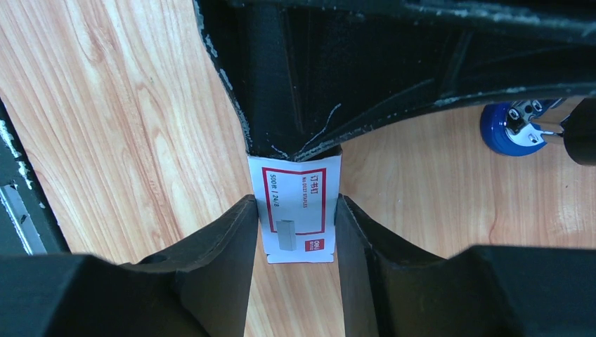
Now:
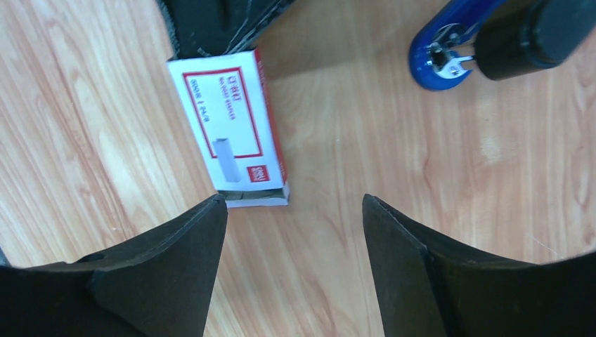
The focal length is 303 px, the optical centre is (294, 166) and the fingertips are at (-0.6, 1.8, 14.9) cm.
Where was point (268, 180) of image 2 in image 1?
[321, 249]
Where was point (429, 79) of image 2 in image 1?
[503, 144]
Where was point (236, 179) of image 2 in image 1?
[291, 248]
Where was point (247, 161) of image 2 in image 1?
[307, 236]
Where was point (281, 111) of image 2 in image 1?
[343, 170]
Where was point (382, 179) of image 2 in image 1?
[443, 241]
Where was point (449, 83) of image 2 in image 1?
[525, 150]
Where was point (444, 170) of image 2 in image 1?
[513, 236]
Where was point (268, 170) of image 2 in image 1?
[324, 242]
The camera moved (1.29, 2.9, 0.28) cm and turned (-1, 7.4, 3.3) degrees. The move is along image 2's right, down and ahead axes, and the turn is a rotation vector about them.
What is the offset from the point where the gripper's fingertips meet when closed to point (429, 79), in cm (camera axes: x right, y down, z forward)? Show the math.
Same point in image 1: (503, 144)
Lens distortion: small
Corrected for the turn = (503, 144) rotated by (1, -7.4, -3.3) degrees = (448, 130)
Disparity in y = 130 - 79 = 51 px
Pixels from centre = 130 - 166 = -36 px
Depth = (focal length * move down - pixels from centre * move ahead) / disparity = (303 * 2.9 - (-36) * 0.28) / 51 = (878.7 - (-10.08)) / 51 = 888.78 / 51 = 17.4 cm
Right of the camera = (x - centre x) * depth / focal length = (429 - 294) * 17.4 / 303 = 7.8 cm
Down from the camera = (y - centre y) * depth / focal length = (79 - 166) * 17.4 / 303 = -5.0 cm
Offset = (right, down, depth) - fingertips = (7.8, -5.0, 17.4) - (-0.6, 1.8, 14.9) = (8.4, -6.8, 2.5) cm
Would closing now pinch that exact spot? no
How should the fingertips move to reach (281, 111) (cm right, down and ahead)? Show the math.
Same point in image 1: (343, 170)
Lens distortion: small
Corrected for the turn = (343, 170) rotated by (1, -7.4, -3.3) degrees = (303, 163)
Disparity in y = 163 - 111 = 52 px
Pixels from centre = 163 - 166 = -3 px
Depth = (focal length * move down - pixels from centre * move ahead) / disparity = (303 * 2.9 - (-3) * 0.28) / 52 = (878.7 - (-0.84)) / 52 = 879.54 / 52 = 16.9 cm
Right of the camera = (x - centre x) * depth / focal length = (281 - 294) * 16.9 / 303 = -0.7 cm
Down from the camera = (y - centre y) * depth / focal length = (111 - 166) * 16.9 / 303 = -3.1 cm
Offset = (right, down, depth) - fingertips = (-0.7, -3.1, 16.9) - (-0.6, 1.8, 14.9) = (-0.1, -4.9, 2.0) cm
Would closing now pinch that exact spot? no
